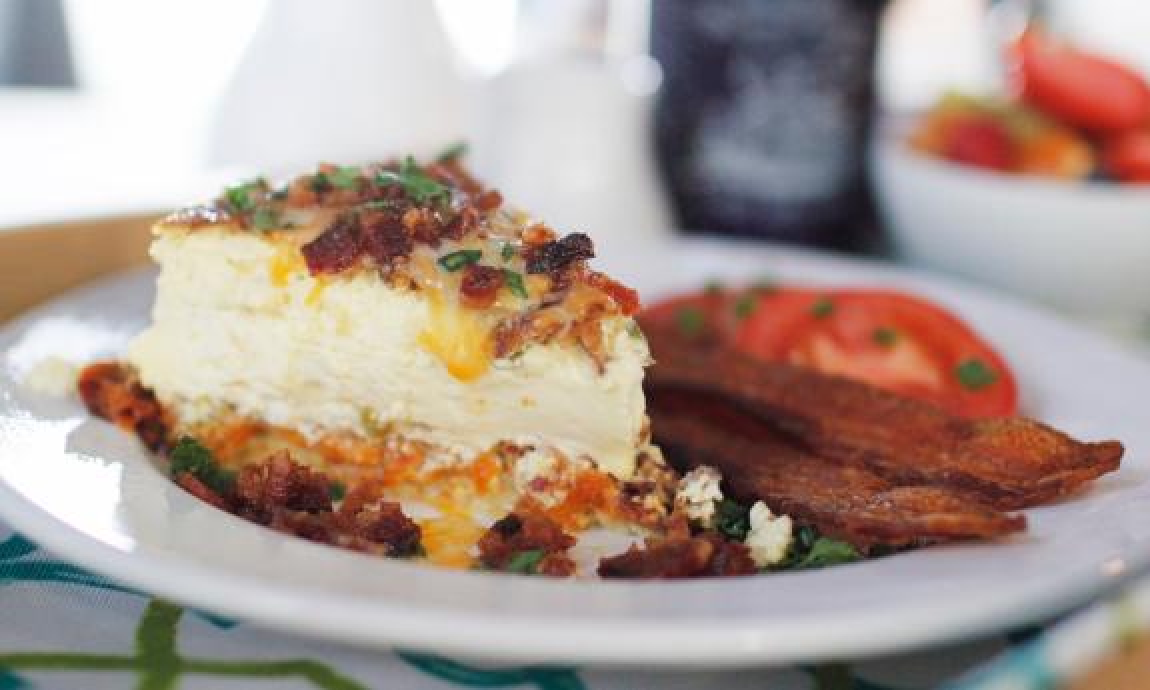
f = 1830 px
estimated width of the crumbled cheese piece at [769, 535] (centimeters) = 0.8
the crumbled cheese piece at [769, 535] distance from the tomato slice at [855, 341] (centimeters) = 11.3
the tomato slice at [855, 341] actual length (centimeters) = 8.2
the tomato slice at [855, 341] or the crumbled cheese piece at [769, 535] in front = crumbled cheese piece
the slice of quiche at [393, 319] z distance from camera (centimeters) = 33.3
